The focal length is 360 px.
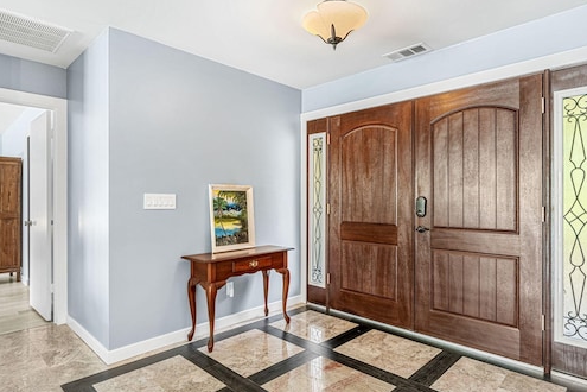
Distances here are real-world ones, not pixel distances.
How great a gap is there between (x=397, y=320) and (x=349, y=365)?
0.85 metres

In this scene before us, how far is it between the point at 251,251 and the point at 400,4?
2250 mm

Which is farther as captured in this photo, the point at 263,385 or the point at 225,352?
the point at 225,352

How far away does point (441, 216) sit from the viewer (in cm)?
306

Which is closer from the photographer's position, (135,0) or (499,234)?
(135,0)

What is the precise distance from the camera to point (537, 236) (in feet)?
8.57

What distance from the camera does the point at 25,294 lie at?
4.46 m

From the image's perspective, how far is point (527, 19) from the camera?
260cm

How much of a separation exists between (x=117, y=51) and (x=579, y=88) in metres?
3.24

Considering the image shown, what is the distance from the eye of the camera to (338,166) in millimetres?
3822

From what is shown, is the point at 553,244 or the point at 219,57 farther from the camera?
the point at 219,57

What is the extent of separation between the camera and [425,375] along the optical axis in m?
2.54

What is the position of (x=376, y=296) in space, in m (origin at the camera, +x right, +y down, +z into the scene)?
(0.78, 0.95, 3.49)

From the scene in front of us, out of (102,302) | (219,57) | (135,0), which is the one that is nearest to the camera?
(135,0)

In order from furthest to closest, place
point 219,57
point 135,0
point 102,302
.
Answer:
point 219,57 → point 102,302 → point 135,0

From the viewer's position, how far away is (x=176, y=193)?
9.97ft

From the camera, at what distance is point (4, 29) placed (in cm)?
259

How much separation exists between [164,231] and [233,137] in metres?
1.12

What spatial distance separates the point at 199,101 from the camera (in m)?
3.21

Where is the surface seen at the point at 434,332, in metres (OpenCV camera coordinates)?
(1.18, 1.14, 3.11)

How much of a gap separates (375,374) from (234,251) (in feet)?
5.09

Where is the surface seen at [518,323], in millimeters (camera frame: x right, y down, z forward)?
(1621, 920, 2699)

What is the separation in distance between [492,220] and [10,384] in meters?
3.55
